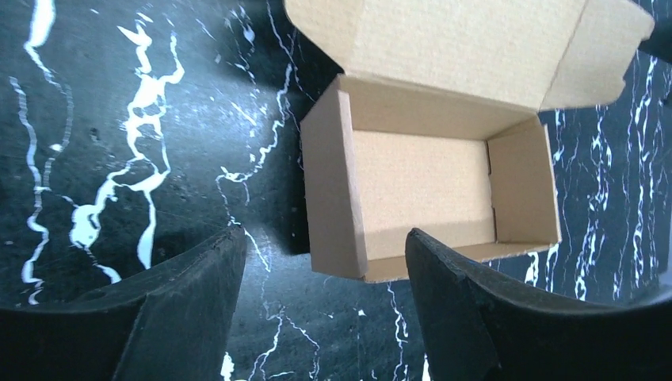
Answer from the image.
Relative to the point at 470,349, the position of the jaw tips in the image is higher.
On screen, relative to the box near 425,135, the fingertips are lower.
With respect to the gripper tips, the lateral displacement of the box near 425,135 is 7.5 cm to the right.
